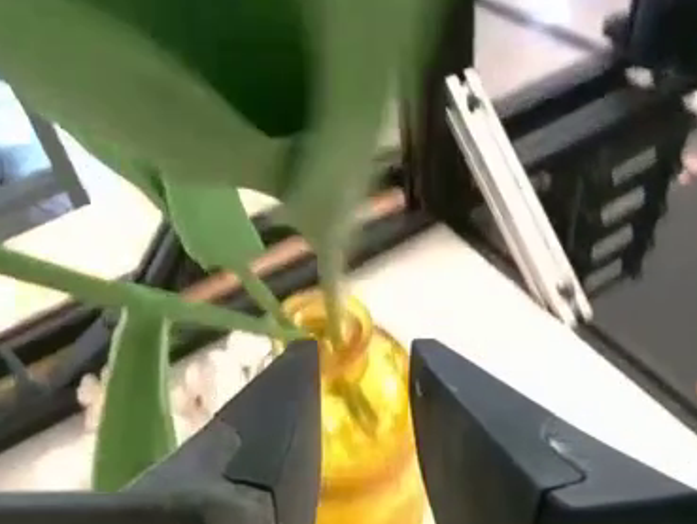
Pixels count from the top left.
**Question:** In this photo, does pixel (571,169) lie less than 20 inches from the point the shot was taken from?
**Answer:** yes

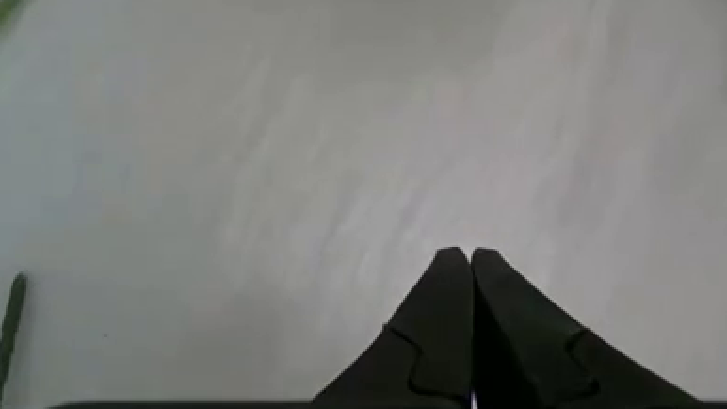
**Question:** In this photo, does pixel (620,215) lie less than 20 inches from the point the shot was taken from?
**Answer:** yes

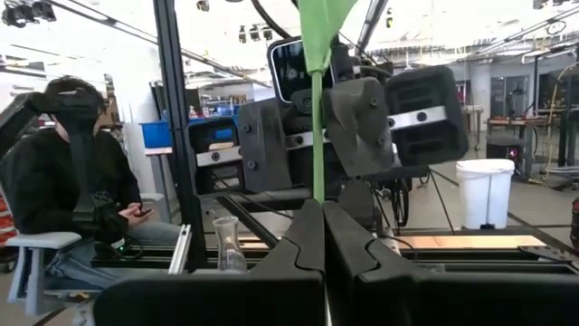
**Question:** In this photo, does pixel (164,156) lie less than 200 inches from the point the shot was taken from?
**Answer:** yes

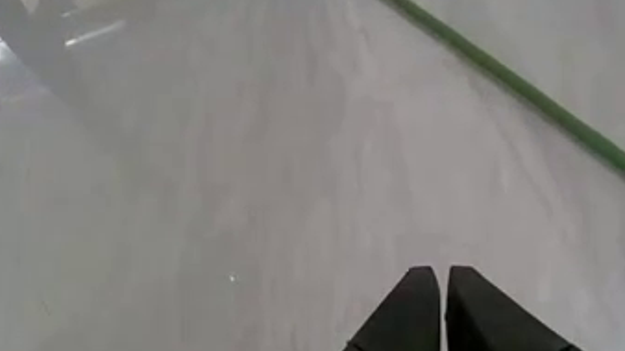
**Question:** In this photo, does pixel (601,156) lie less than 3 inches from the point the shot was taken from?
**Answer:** no

